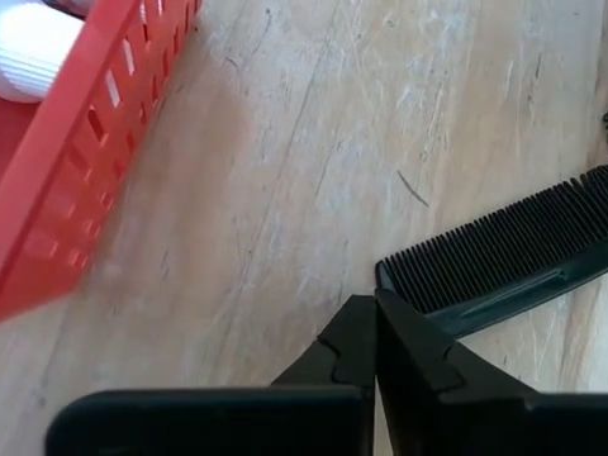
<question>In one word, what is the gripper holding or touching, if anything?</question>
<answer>Comb</answer>
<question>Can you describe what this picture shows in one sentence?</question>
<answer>A black comb lies on a scratched wooden surface near a red plastic basket with something white in it, with dark gripper parts at the bottom edge.</answer>
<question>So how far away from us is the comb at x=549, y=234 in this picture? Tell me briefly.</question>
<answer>The depth is 107 mm.</answer>
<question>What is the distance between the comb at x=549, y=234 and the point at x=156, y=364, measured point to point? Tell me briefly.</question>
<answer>Just about 105 mm.</answer>
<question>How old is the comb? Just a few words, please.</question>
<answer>Can't tell from the photo.</answer>
